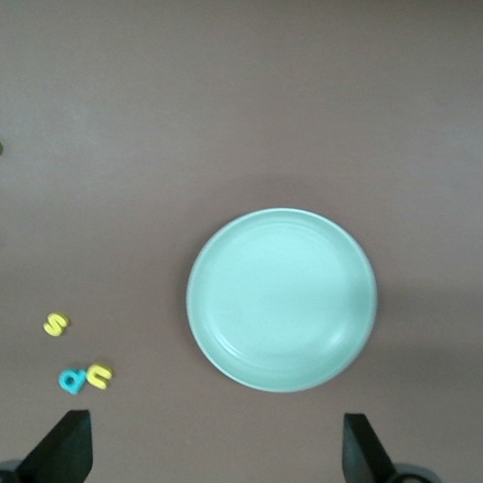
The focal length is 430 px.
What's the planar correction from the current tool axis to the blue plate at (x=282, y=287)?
Right by 0.050 metres and up by 0.001 metres.
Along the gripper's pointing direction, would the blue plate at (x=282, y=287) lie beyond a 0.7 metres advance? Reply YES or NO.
NO.
